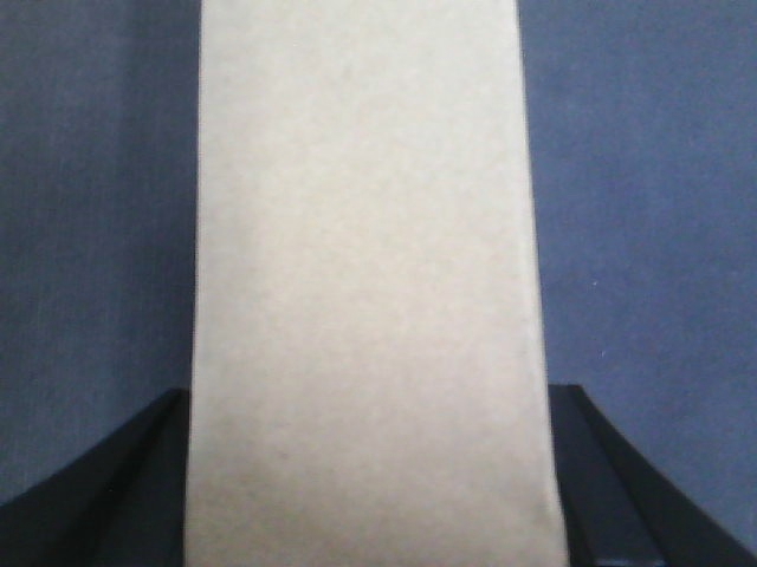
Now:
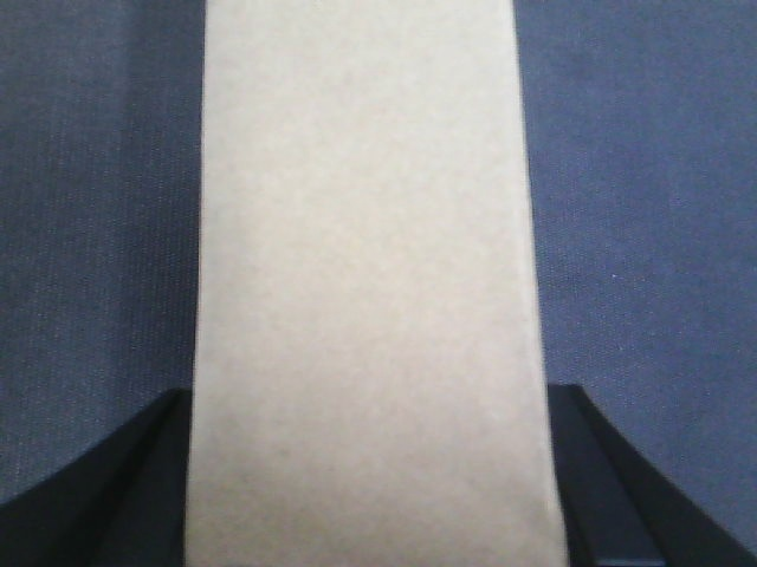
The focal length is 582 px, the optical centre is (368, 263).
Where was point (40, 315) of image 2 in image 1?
[44, 334]
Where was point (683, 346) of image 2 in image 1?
[663, 349]
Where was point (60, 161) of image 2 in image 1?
[60, 185]
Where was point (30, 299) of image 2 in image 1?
[33, 318]
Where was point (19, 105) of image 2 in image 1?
[20, 133]
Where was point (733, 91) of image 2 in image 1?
[710, 100]
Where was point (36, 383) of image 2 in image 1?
[40, 398]
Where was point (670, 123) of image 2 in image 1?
[647, 133]
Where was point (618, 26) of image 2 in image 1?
[595, 41]
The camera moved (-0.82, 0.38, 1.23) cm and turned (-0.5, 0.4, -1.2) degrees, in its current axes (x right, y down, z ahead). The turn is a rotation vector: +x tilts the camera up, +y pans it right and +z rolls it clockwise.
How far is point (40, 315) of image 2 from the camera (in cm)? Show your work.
Match in image 1: (44, 334)
Lens distortion: small
Without the rotation = (44, 334) rotated by (0.5, -0.4, 1.2) degrees = (38, 322)
Shift in y = 322 − 315 = 7 px, too small to triangulate
Depth ≈ 26.3 cm
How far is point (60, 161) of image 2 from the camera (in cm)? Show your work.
Match in image 1: (60, 185)
Lens distortion: small
Without the rotation = (60, 185) rotated by (0.5, -0.4, 1.2) degrees = (56, 173)
Shift in y = 173 − 161 = 12 px
Pixels from centre = 173 − 263 = -90 px
Depth = (focal length × move down − pixels from centre × move ahead) ÷ shift = (582 × 0.38 − (-90) × 1.23) ÷ 12 = (221.16 − (-110.7)) ÷ 12 = 331.86 ÷ 12 = 27.7 cm
